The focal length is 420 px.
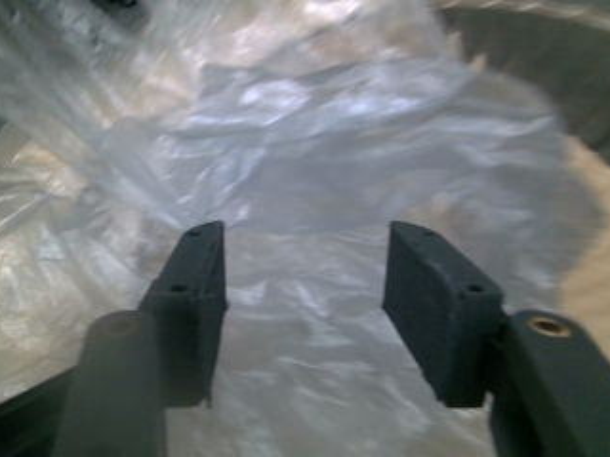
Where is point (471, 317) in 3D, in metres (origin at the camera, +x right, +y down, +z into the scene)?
(0.029, 0.015, 0.074)

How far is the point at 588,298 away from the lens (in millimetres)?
367

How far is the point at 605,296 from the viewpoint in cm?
36.7

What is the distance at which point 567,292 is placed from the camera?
1.209 ft

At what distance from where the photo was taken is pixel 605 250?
1.247ft

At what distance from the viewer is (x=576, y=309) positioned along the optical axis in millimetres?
363

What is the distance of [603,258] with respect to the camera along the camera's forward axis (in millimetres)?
378

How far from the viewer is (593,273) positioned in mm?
373

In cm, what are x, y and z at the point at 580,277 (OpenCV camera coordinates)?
(23.4, 4.1, 37.3)

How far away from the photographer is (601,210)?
0.39 metres

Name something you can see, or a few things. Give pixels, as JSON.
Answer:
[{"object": "crumpled bag", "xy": [296, 143]}]
